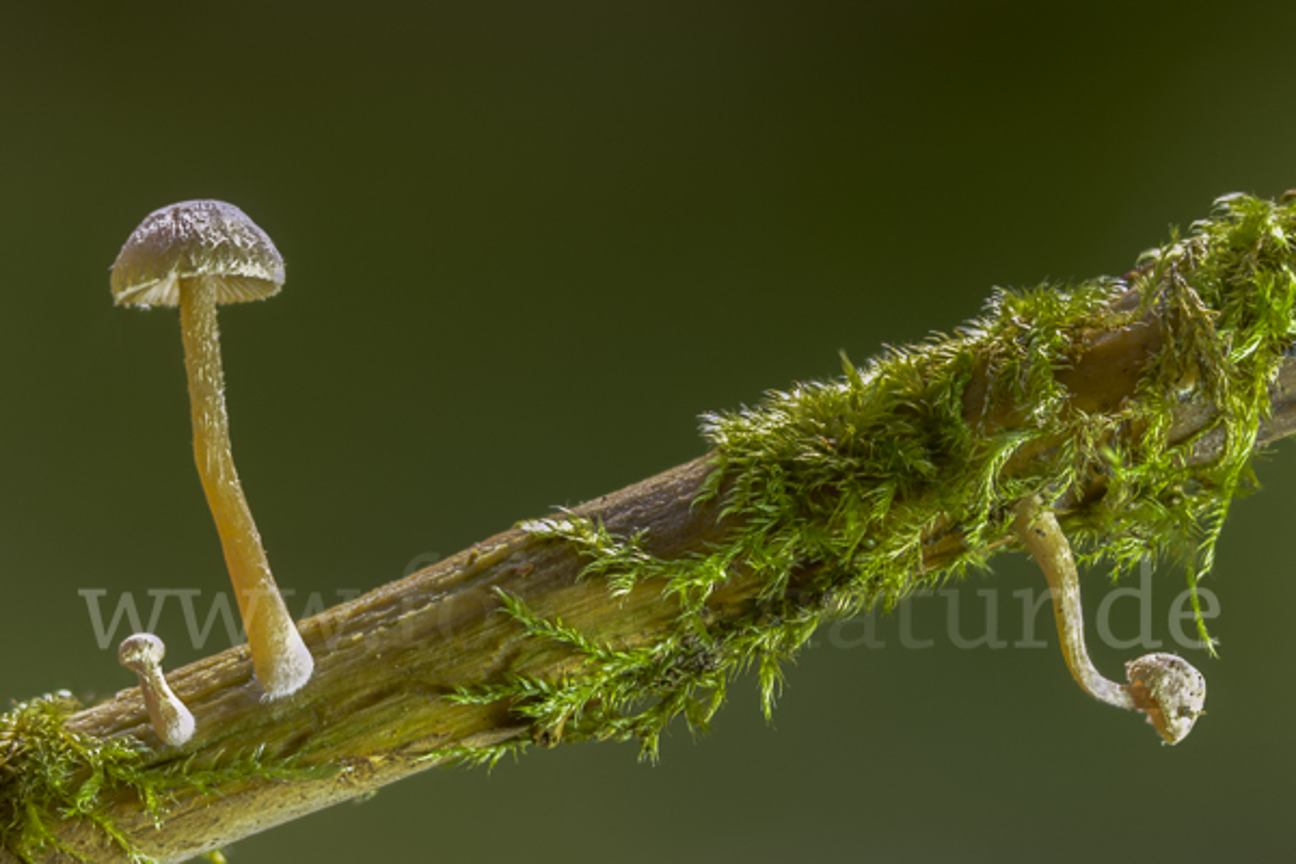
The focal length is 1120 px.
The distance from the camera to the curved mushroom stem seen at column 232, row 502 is 6.7 centimeters.
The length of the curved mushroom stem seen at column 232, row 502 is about 2.5 centimeters.
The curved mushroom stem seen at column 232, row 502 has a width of 0.2 centimeters.
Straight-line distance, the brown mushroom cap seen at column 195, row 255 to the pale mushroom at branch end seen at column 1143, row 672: 6.0 centimeters.
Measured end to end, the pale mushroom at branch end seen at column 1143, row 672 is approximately 1.7 centimeters.
